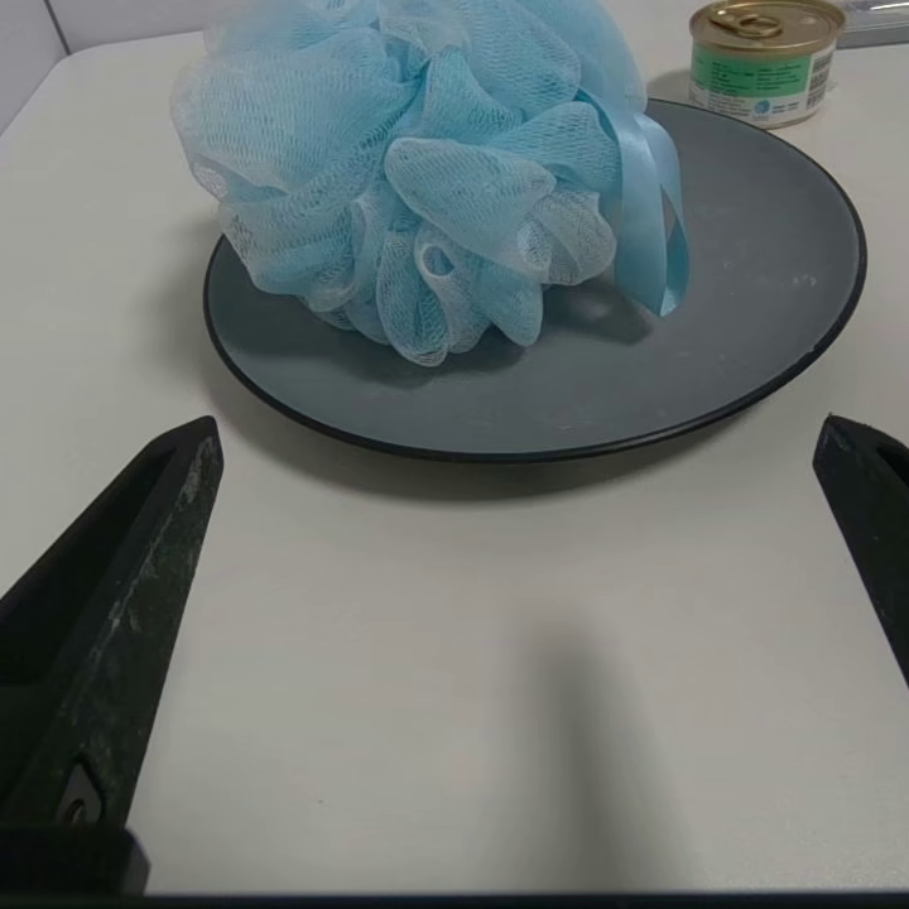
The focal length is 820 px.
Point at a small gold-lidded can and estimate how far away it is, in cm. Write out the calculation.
Location: (763, 39)
Edges: (692, 64), (831, 64)
Apparent size = 831 - 692 = 139 px
Real size ≈ 5.7 cm
Depth = focal length * real size / apparent size = 820 * 5.7 / 139 = 33.6 cm
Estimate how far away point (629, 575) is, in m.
0.21
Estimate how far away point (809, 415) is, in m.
0.24
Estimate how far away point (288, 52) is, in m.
0.21
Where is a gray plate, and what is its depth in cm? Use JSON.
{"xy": [629, 376], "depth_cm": 25.3}
